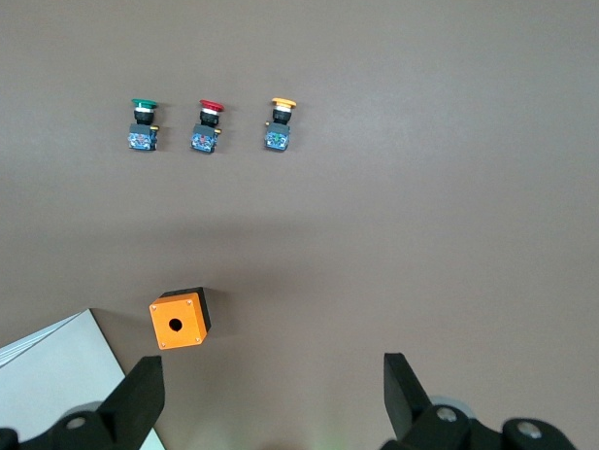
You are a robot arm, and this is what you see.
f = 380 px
measured depth of the spot at pixel (502, 244)	63.8 centimeters
lens-to-spot at pixel (315, 63) distance	59.9 centimeters
the spot at pixel (67, 74) distance from viewpoint	61.0 centimeters
